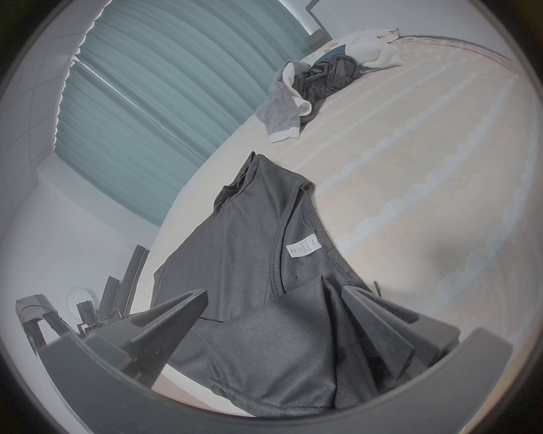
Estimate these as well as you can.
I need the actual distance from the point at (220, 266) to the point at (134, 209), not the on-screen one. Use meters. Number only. 2.673
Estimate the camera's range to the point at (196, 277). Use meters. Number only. 0.259
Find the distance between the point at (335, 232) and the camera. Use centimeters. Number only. 13.6
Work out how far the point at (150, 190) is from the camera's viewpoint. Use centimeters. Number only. 169.9
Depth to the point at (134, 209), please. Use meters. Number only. 1.835
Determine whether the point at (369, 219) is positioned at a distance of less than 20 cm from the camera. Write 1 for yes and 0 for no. 1
